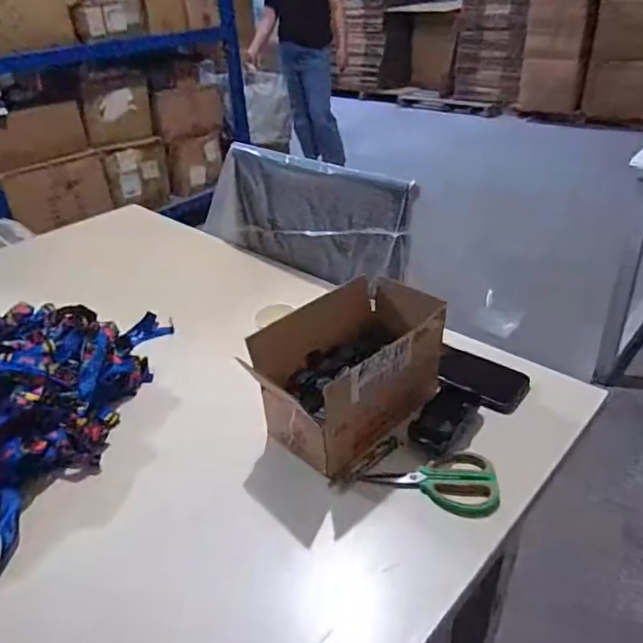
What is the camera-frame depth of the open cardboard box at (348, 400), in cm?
67.1
